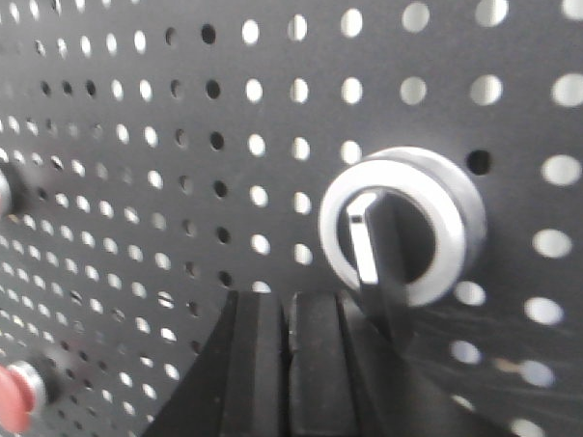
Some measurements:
(1) Work out which of the point at column 425, row 341 and the point at column 39, row 162 is closer to the camera. Answer in a sentence.
Solution: Weighing the point at column 425, row 341 against the point at column 39, row 162 for camera distance, the nearer is the point at column 425, row 341.
(2) From the camera, how far is the point at column 402, row 225? Answer in a sentence.
Solution: From where the picture was taken, the point at column 402, row 225 is about 11.6 cm away.
(3) depth of the point at column 166, row 245 relative to the point at column 485, row 405, how much more
Answer in a sentence.
Solution: Seen from the camera, the point at column 166, row 245 lies further off than the point at column 485, row 405 by about 4.7 cm.
(4) Is the point at column 235, row 265 nearer than 8 cm to the camera or not? (Y/N)
Solution: N
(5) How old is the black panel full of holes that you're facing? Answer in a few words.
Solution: Can't tell from the photo.
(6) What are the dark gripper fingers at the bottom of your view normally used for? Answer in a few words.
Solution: Grasping and holding objects.
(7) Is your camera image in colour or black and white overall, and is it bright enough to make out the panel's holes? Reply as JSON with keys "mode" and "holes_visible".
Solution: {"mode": "colour", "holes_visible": true}
